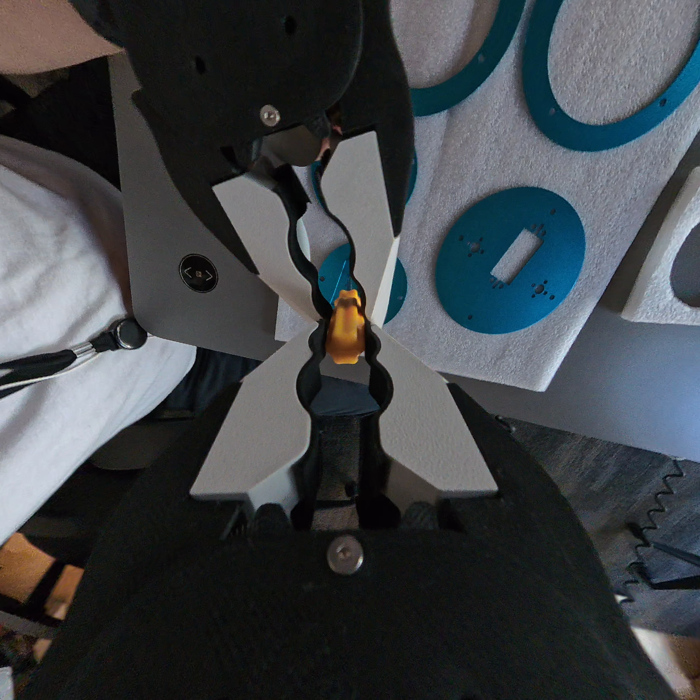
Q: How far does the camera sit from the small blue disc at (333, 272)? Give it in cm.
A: about 26 cm
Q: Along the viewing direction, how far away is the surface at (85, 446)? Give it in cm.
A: about 27 cm
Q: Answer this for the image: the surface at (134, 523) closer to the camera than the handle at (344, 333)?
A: yes
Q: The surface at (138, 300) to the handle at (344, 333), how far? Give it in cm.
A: about 26 cm
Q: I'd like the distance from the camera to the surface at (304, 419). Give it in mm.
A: about 82 mm
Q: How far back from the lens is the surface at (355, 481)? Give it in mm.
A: about 1376 mm
